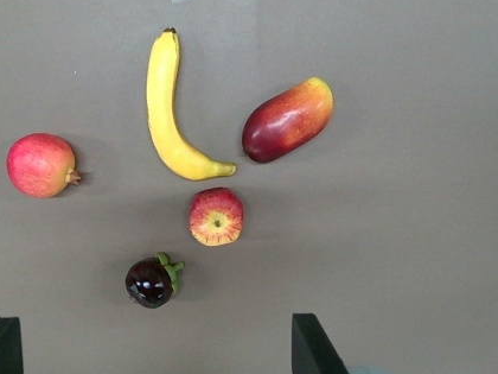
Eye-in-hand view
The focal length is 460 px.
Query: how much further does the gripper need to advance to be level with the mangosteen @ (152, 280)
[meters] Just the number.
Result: 0.373
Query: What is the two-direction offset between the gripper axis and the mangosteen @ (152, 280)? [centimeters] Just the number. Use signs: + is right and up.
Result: -3.4, -12.4
